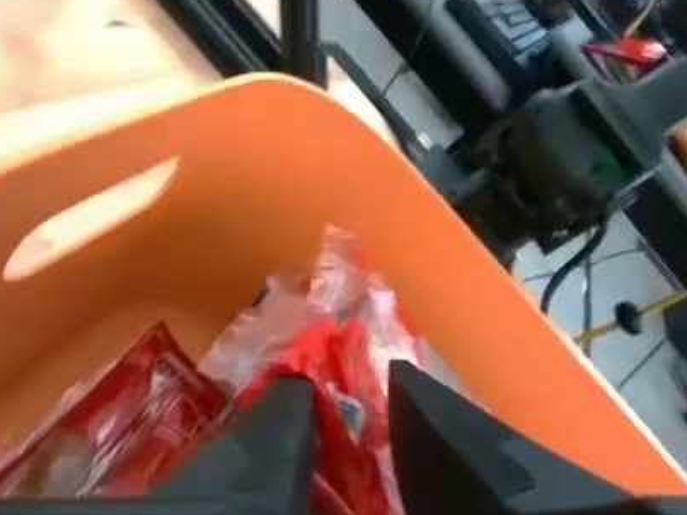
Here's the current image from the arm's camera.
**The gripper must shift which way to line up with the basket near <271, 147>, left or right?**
Left, that's it.

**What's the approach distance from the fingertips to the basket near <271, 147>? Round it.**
4 in or so.

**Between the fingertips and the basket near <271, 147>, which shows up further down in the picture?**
In the picture, the fingertips appear further down.

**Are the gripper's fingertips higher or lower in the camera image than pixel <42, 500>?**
The gripper's fingertips are higher in the camera image.

